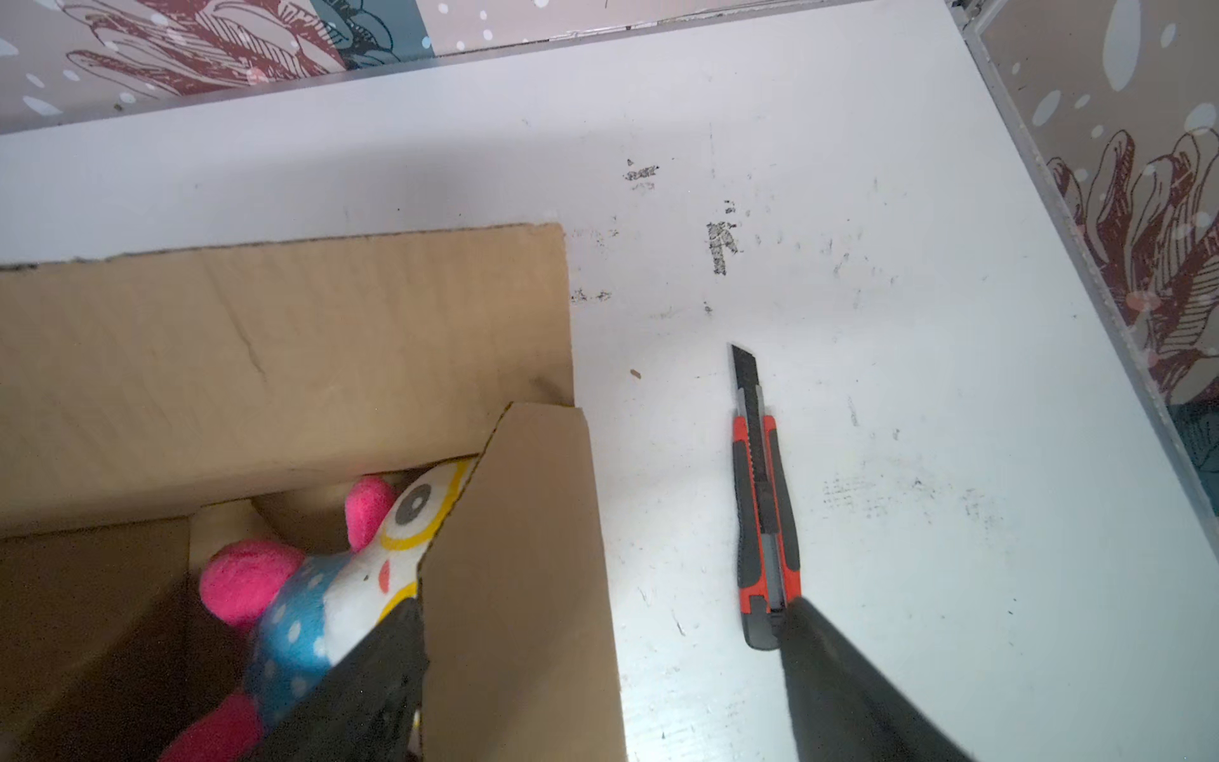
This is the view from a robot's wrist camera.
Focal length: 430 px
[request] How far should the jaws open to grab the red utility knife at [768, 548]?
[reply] Around 35 mm
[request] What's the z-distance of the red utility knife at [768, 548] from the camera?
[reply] Around 291 mm
